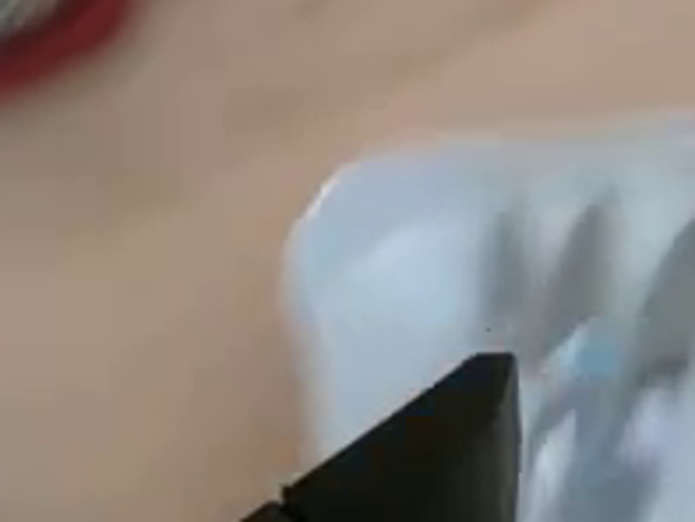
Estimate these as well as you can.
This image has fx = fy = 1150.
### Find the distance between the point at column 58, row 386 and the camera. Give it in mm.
306 millimetres

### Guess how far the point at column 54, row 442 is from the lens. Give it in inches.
12.0 inches

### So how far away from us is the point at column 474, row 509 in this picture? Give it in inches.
3.4 inches

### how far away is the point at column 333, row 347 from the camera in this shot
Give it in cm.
30.7 centimetres

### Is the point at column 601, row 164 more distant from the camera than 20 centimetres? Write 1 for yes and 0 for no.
1

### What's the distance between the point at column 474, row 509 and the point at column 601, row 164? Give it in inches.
9.3 inches

